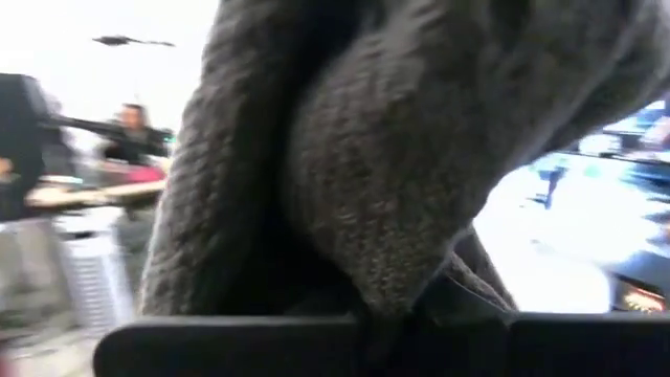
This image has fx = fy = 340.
the dark grey towel located at (x=356, y=283) depth value	6.8 centimeters
measured depth of point (x=205, y=341)	3.5 centimeters
point (x=461, y=314) depth from viewpoint	5.8 centimeters
point (x=423, y=266) z distance from camera	6.9 centimeters
